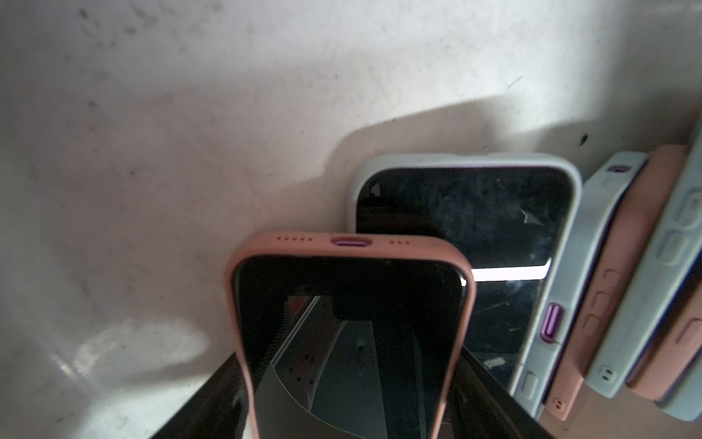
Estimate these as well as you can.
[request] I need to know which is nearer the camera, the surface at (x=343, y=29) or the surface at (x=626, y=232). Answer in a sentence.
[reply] The surface at (x=343, y=29) is closer to the camera.
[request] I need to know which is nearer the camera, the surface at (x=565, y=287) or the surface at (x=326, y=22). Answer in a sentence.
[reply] The surface at (x=326, y=22) is closer to the camera.
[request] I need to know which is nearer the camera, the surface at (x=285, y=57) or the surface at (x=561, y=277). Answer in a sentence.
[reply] The surface at (x=285, y=57) is closer to the camera.
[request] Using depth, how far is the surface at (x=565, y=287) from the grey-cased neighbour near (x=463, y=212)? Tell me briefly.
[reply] Best guess: 5.6 cm.
